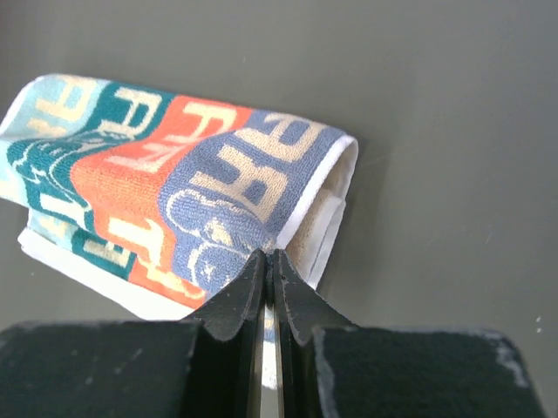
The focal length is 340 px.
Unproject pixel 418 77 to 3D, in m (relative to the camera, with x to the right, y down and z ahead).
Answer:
(0.081, -0.078, 0.195)

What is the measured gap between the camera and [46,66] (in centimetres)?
30.9

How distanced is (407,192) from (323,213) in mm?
51

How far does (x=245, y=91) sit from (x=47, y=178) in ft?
0.44

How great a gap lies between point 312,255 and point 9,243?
0.29 meters

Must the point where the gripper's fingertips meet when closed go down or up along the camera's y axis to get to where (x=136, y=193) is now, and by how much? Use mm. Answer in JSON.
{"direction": "up", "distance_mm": 29}

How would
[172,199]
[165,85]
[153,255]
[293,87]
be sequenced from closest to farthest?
1. [172,199]
2. [153,255]
3. [293,87]
4. [165,85]

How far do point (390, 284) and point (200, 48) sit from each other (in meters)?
0.21

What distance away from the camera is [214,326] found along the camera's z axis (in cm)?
7.2

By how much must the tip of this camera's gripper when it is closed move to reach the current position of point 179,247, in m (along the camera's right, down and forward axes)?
(-0.047, -0.002, 0.025)

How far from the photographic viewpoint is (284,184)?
17.7 centimetres

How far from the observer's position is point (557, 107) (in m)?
0.17

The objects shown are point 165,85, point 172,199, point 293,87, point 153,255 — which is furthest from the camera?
point 165,85

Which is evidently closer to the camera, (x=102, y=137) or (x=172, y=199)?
(x=172, y=199)

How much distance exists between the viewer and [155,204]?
0.552 feet

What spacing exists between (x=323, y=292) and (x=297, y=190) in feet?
0.23

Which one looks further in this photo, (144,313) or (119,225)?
(144,313)

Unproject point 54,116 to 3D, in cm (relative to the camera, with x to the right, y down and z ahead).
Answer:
(-17.0, -7.2, 25.5)

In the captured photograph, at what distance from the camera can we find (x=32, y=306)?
292mm

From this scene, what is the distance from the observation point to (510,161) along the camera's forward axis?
0.18 metres

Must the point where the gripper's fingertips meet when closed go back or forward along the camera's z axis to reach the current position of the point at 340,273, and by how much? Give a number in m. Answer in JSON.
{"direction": "forward", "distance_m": 0.053}

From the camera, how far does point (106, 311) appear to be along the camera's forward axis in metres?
0.26

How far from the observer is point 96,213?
199 millimetres

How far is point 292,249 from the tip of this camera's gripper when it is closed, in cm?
2.7

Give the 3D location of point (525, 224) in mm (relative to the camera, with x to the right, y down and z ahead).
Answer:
(125, 6, 171)

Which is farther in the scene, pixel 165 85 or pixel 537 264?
pixel 165 85

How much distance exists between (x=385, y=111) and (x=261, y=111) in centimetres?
7.4
